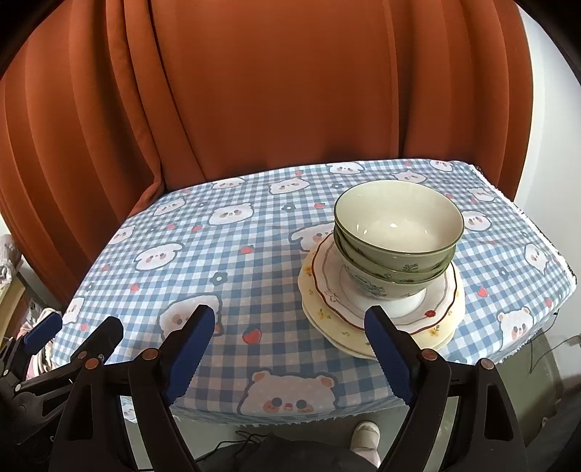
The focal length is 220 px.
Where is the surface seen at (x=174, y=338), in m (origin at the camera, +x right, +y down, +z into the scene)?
(-0.049, 0.038, 0.081)

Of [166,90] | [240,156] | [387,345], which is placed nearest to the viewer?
[387,345]

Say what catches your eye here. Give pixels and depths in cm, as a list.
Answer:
- white slipper [364,434]: 51.5 cm
- checked tablecloth [217,254]: 36.7 cm

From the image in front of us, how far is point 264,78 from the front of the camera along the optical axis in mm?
436

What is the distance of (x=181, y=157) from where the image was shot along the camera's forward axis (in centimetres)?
54.8

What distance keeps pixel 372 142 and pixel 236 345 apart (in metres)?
0.613

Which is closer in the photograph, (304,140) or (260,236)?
(260,236)

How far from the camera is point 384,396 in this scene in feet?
0.569

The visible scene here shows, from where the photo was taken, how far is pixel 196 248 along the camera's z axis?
38.8 cm

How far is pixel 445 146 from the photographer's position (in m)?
0.559

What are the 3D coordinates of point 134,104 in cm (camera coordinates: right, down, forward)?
(-40.1, -37.7, 38.5)

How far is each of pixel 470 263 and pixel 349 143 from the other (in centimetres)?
45.7

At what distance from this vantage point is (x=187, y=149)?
537mm

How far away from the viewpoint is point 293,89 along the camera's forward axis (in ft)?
1.521

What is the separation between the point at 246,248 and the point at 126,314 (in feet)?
0.781

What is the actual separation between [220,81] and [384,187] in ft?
1.613

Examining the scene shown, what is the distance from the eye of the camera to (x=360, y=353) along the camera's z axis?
0.179 m

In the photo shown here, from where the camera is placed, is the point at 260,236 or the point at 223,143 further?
the point at 223,143
